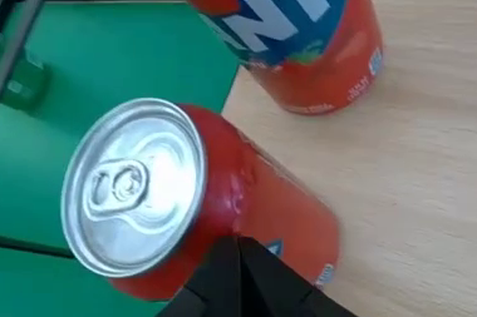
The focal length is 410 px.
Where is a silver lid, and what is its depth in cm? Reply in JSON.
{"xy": [133, 188], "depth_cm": 12.1}
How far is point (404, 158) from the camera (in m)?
0.195
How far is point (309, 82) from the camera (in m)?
0.186
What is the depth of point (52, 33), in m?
0.498
